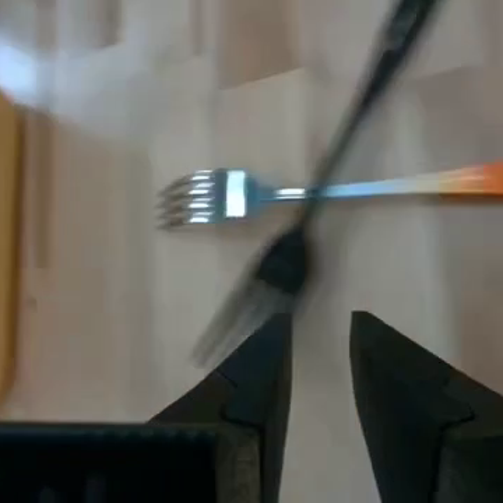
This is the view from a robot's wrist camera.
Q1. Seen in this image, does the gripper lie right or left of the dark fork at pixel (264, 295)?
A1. Right

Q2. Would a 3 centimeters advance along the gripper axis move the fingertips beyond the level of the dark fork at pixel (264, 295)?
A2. No

